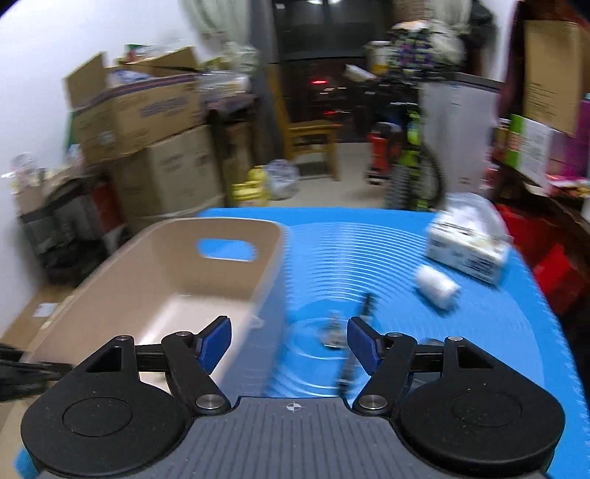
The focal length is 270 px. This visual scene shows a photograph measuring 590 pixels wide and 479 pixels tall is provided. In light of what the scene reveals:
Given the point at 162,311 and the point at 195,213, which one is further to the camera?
the point at 195,213

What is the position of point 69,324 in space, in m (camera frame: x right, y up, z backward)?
(-0.236, -0.068, -0.214)

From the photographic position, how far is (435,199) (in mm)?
1288

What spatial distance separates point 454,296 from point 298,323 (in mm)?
203

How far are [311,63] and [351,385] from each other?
3.101 meters

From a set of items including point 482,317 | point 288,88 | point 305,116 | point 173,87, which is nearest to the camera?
point 482,317

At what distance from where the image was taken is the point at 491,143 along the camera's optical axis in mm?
985

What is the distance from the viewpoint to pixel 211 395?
0.060 m

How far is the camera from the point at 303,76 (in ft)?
8.206

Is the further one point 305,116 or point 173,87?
point 305,116

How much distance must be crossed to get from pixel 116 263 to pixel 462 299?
1.479 ft

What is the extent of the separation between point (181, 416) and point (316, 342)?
270 millimetres

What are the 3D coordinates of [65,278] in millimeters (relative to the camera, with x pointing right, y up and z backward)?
(-915, -71, -822)

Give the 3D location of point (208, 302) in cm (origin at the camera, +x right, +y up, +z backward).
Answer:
(-12.1, -6.0, -37.5)

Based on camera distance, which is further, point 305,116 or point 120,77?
point 305,116

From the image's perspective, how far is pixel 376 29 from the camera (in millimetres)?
2040

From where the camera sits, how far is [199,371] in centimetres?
7.1

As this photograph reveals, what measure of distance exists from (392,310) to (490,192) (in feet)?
3.651

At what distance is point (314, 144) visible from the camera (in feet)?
7.148

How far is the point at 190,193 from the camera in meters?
1.019

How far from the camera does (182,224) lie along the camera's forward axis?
0.344 metres

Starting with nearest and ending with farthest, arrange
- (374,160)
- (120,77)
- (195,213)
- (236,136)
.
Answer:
(120,77), (195,213), (236,136), (374,160)

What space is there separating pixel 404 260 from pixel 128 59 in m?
1.736
